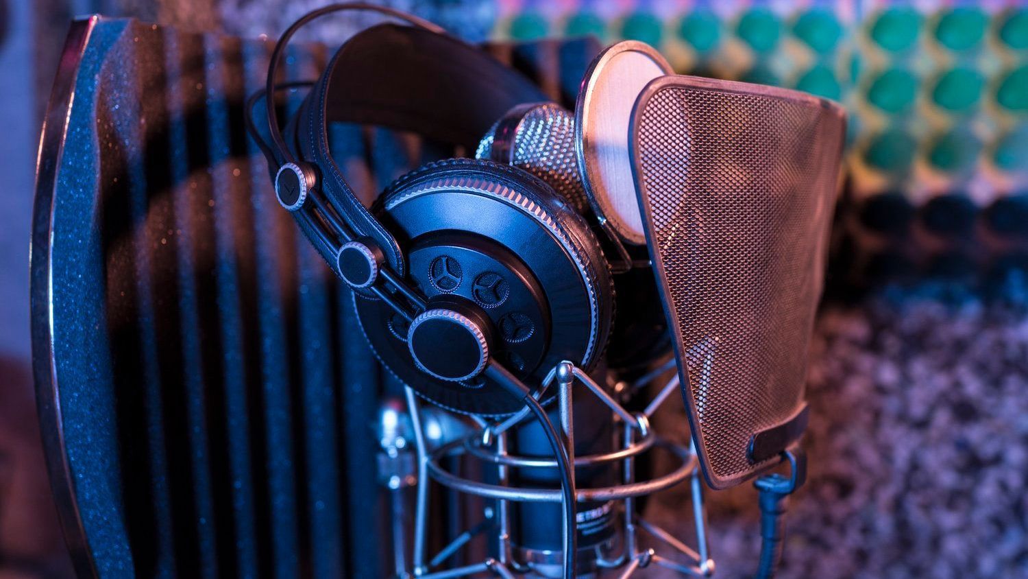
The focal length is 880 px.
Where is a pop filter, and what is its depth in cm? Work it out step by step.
Location: (736, 252)
Endpoints: (730, 82), (748, 477)
Apparent span = sqrt((748 - 730)^2 + (477 - 82)^2) = 395 px
Real span ≈ 16.2 cm
Depth = focal length * real span / apparent span = 880 * 16.2 / 395 = 36.1 cm
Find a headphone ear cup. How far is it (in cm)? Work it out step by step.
Location: (495, 275)
Endpoints: (408, 174), (587, 369)
Apparent span = sqrt((587 - 408)^2 + (369 - 174)^2) = 265 px
Real span ≈ 10.5 cm
Depth = focal length * real span / apparent span = 880 * 10.5 / 265 = 34.9 cm
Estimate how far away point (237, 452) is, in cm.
50.6
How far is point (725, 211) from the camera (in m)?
0.355
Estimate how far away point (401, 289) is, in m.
0.353
